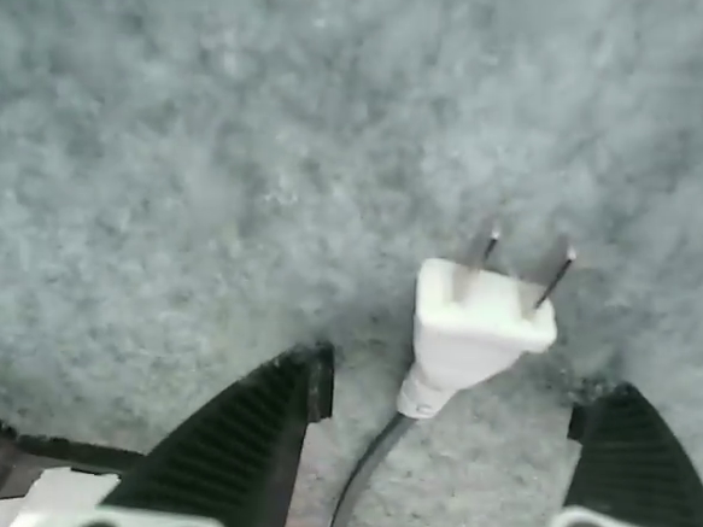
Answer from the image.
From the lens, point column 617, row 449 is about 3.6 in away.
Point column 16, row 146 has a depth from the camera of 3.7 in.
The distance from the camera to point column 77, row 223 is 4.0 in.
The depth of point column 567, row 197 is 3.3 in.
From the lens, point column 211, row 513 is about 3.2 in away.
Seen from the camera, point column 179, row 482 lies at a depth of 3.3 in.
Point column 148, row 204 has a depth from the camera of 3.8 in.
